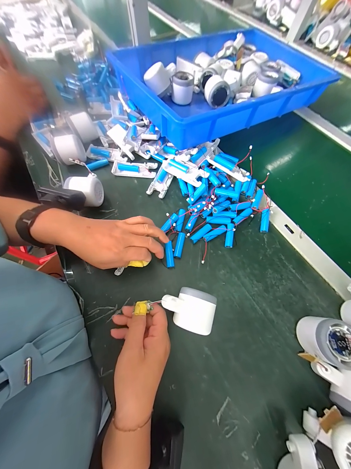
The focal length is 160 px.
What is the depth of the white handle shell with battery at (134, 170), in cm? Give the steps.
Opposite edges: (111, 170), (155, 172)
True span ≈ 10.8 cm
Span in the image = √((155 - 111)² + (172 - 170)²) = 44 px
Depth = focal length × true span / span in the image = 160 × 10.8 / 44 = 39.3 cm
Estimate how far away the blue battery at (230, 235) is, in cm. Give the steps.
Opposite edges: (231, 222), (228, 248)
True span ≈ 5.1 cm
Span in the image = √((231 - 228)² + (248 - 222)²) = 26 px
Depth = focal length × true span / span in the image = 160 × 5.1 / 26 = 31.4 cm
